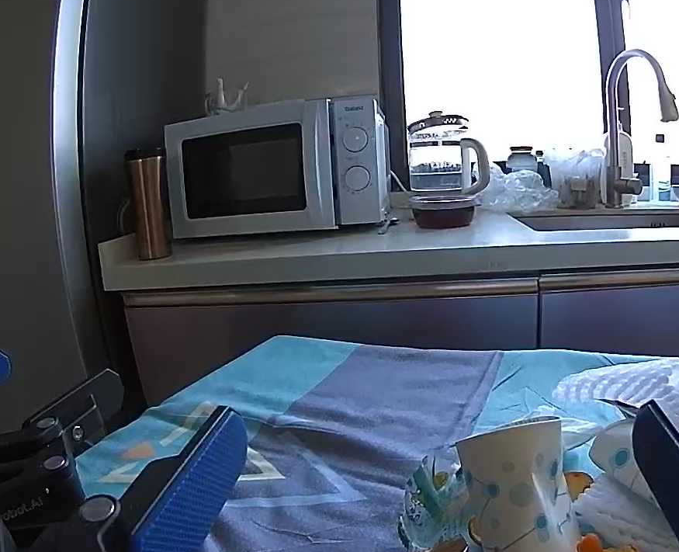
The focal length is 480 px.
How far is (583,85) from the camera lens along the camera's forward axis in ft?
3.950

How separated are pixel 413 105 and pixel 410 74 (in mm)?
93

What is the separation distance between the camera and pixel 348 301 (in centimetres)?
73.8

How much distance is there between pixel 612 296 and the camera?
2.170 ft

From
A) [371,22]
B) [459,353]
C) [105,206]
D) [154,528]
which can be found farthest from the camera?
[371,22]

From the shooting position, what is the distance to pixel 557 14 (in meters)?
1.169

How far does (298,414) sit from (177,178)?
2.307 feet

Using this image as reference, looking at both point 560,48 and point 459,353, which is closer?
point 459,353

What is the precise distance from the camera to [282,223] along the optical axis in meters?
0.914

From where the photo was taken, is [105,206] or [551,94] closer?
[105,206]

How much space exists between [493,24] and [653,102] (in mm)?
542

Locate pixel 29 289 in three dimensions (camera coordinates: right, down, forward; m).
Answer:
(-0.575, 0.022, 0.738)

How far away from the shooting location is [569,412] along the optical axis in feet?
1.176

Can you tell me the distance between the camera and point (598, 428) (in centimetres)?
28.3

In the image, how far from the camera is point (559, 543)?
168 millimetres

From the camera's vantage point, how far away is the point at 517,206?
1074 millimetres

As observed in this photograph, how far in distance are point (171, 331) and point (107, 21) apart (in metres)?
0.616

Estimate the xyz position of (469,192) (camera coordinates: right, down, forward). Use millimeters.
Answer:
(296, -193, 1061)

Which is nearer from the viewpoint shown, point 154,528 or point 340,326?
point 154,528

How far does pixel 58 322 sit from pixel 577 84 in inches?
56.66

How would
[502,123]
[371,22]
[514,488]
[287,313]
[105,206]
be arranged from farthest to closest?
1. [502,123]
2. [371,22]
3. [105,206]
4. [287,313]
5. [514,488]

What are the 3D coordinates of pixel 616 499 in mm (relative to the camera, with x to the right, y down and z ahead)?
(141, 121, 200)

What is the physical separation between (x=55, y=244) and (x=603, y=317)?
91.2cm
